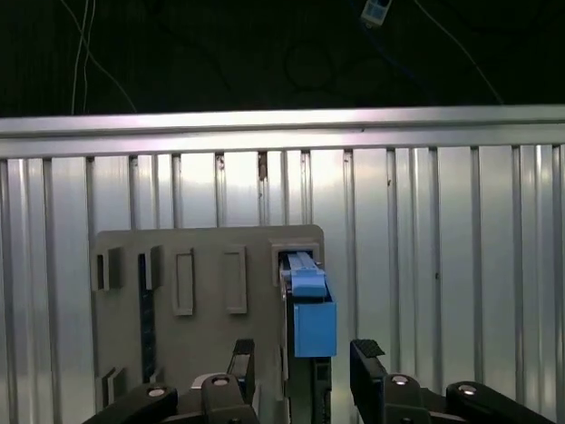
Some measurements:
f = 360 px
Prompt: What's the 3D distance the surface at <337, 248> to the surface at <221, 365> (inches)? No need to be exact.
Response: ~6 inches

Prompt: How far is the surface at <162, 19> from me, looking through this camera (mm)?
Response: ~1139 millimetres

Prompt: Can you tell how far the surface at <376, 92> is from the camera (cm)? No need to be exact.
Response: ~115 centimetres

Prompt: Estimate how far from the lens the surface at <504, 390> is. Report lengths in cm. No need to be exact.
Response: ~34 centimetres

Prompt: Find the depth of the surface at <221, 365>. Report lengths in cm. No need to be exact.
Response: ~32 centimetres

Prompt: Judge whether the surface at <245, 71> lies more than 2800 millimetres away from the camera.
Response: no

